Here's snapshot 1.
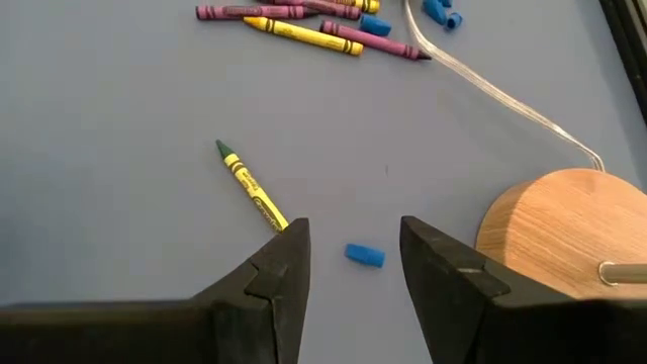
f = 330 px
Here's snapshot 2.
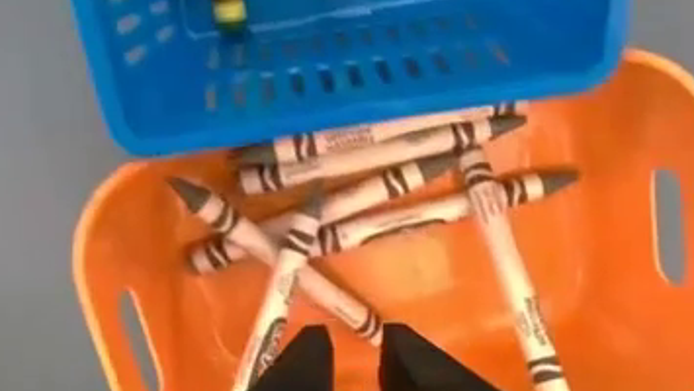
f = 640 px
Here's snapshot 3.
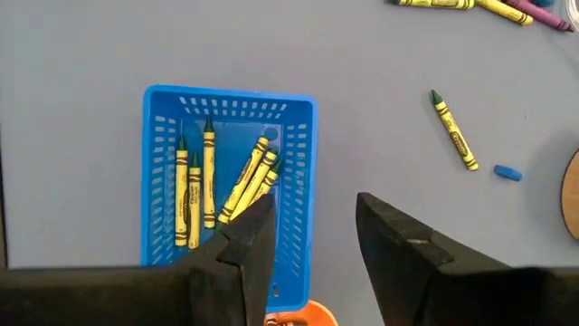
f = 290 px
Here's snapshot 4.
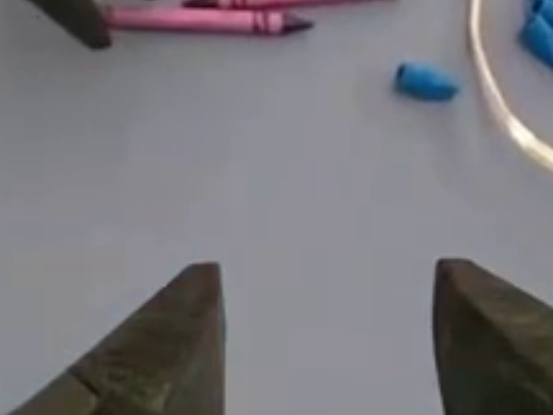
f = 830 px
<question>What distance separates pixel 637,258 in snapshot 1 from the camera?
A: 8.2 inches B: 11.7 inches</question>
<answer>A: 8.2 inches</answer>
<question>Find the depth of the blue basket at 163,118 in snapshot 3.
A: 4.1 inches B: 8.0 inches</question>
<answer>B: 8.0 inches</answer>
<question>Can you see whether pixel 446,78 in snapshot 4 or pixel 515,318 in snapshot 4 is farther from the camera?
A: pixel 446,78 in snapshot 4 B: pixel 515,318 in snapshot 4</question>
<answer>A: pixel 446,78 in snapshot 4</answer>
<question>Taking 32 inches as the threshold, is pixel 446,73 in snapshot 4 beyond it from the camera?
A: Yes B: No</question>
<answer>B: No</answer>
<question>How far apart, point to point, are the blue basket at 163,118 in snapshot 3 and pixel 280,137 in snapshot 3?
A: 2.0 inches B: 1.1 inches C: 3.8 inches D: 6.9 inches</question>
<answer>C: 3.8 inches</answer>
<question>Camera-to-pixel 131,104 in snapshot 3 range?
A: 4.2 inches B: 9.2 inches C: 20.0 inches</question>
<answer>B: 9.2 inches</answer>
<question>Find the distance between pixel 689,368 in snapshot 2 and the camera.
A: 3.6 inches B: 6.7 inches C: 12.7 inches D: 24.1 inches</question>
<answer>B: 6.7 inches</answer>
